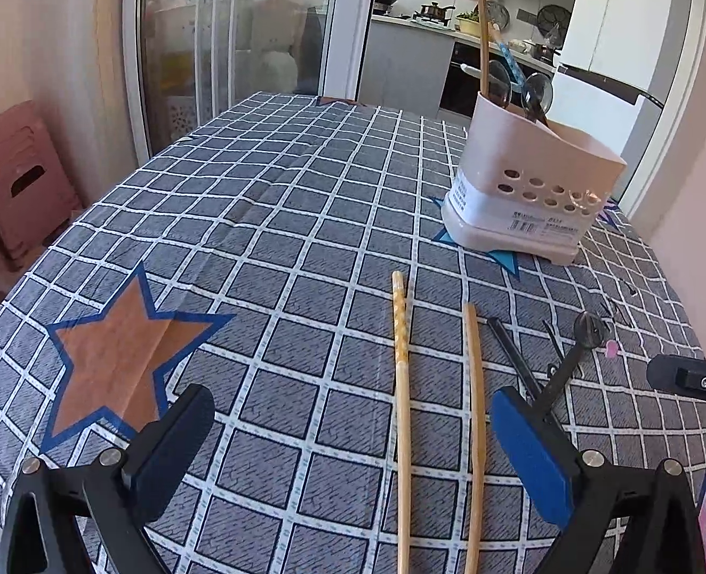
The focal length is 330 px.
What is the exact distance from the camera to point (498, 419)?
0.331ft

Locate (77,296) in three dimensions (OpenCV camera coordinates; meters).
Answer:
(-0.219, 0.006, 0.194)

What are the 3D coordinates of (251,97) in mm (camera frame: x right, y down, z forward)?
(-202, -382, 562)

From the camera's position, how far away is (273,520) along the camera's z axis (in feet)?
0.411

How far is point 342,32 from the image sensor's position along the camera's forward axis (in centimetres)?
49.1

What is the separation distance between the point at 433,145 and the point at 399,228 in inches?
10.01

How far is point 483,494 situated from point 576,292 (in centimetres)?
22.1

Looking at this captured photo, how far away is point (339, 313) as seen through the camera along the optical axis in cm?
21.9

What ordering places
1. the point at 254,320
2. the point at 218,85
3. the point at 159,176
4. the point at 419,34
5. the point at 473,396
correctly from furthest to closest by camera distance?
1. the point at 419,34
2. the point at 218,85
3. the point at 159,176
4. the point at 254,320
5. the point at 473,396

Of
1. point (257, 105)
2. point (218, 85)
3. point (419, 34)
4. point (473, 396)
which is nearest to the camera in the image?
point (473, 396)

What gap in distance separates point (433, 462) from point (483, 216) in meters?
0.206

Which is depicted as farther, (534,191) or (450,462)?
(534,191)

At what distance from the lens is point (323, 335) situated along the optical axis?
8.08 inches

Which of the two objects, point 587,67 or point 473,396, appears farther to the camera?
point 587,67

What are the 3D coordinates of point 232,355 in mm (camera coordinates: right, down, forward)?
(-72, 41, 185)

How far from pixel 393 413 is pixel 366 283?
3.92 inches

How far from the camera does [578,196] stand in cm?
24.1

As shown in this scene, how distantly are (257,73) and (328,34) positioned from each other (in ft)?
0.763

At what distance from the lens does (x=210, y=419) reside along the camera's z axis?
0.096m

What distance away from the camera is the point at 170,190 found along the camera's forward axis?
308 millimetres

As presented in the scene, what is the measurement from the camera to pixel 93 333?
17.5 cm

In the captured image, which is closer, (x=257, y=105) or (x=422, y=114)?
(x=257, y=105)

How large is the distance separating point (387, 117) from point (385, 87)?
1.547 metres
